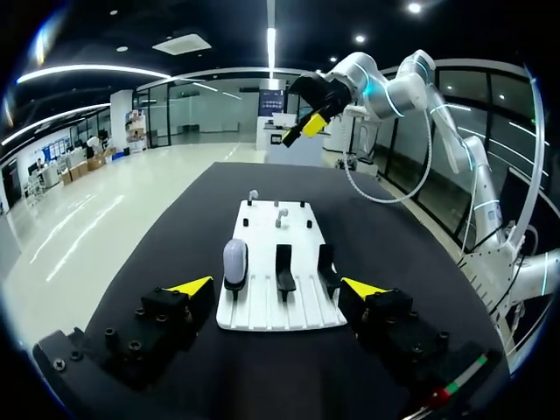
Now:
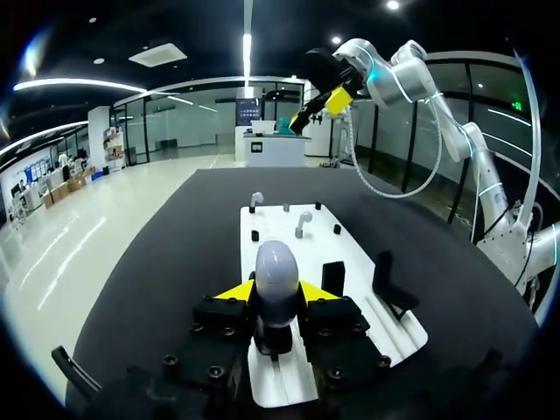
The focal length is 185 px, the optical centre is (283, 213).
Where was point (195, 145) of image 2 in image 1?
[217, 131]
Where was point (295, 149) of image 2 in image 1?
[313, 143]
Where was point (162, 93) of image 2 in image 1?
[186, 79]
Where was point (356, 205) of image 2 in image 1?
[340, 205]
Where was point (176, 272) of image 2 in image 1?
[187, 242]
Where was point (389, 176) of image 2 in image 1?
[406, 178]
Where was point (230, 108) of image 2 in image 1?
[254, 97]
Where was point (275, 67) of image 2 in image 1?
[300, 60]
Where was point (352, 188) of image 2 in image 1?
[345, 190]
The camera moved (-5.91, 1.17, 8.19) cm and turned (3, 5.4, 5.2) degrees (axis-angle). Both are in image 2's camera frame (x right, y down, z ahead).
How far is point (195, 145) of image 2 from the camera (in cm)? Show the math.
In image 1: (217, 131)
Lens distortion: too large to triangulate
Estimated depth ~ 433.6 cm
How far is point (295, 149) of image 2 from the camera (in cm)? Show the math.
In image 1: (313, 143)
Lens distortion: small
Without the rotation = (313, 143) rotated by (-3, -5.4, -5.2) degrees = (289, 153)
Disparity in x = 289 - 295 = -6 px, too small to triangulate
Estimated depth ~ 248.3 cm
